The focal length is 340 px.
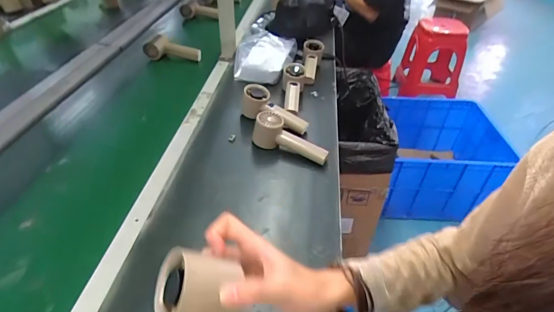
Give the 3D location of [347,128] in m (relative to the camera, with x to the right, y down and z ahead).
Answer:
(0.237, -0.094, 1.152)

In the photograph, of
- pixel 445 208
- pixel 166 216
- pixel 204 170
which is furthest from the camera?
pixel 445 208

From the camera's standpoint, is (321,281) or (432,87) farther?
(432,87)

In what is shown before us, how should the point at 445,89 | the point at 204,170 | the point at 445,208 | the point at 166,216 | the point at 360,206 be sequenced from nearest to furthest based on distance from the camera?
the point at 166,216
the point at 204,170
the point at 360,206
the point at 445,208
the point at 445,89

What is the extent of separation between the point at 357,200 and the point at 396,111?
0.75 m

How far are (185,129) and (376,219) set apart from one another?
2.352 feet

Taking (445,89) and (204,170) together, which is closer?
(204,170)

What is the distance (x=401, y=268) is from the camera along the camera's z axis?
1.219 feet

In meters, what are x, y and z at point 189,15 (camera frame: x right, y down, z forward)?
(-0.285, -0.459, 1.115)

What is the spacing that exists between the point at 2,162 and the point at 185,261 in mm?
465

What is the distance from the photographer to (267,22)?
1081 millimetres

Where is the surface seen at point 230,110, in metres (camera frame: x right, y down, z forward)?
(-0.104, -0.102, 0.764)

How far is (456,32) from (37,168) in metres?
2.29

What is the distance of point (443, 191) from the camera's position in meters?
1.37

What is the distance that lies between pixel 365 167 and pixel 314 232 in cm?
47.8

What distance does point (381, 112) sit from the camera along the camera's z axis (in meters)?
1.07

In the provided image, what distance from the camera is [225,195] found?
1.902 feet

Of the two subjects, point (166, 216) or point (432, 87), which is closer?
point (166, 216)

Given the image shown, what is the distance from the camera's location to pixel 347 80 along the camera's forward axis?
1.29m

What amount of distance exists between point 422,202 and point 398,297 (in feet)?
3.69

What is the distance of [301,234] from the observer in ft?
1.76

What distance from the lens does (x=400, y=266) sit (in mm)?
372

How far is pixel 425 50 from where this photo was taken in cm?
210.9
